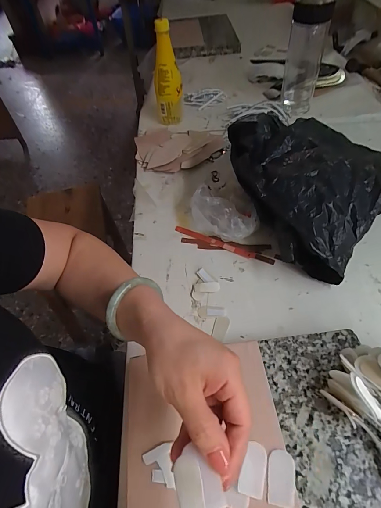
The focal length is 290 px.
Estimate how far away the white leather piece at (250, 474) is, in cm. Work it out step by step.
Endpoints: (256, 442), (249, 497)
Physical span ~ 5.3 cm
Span in the image = sqrt((256 - 249)**2 + (497 - 442)**2) = 55 px
Depth = focal length * physical span / span in the image = 290 * 5.3 / 55 = 27.9 cm
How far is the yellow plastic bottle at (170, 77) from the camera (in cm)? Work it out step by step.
Endpoints: (166, 18), (165, 125)
Physical span ~ 24.2 cm
Span in the image = sqrt((166 - 165)**2 + (125 - 18)**2) = 107 px
Depth = focal length * physical span / span in the image = 290 * 24.2 / 107 = 65.6 cm
